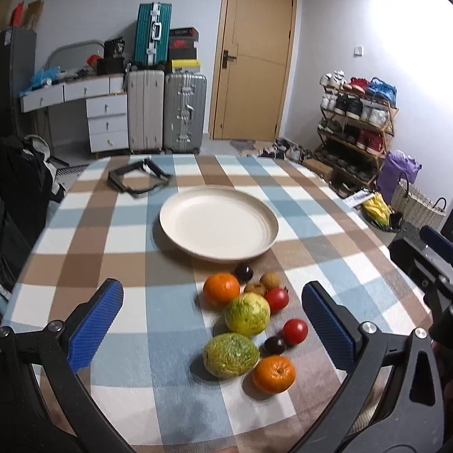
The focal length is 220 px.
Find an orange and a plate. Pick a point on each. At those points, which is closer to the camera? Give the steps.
Orange: pixel (221, 288), depth ≈ 22.7 cm
Plate: pixel (220, 223), depth ≈ 37.1 cm
Comparison: 22.7 < 37.1
Answer: orange
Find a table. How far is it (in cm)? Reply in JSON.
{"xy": [134, 309], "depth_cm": 22.6}
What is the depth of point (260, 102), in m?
2.236
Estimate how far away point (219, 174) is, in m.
0.544
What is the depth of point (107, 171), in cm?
51.1
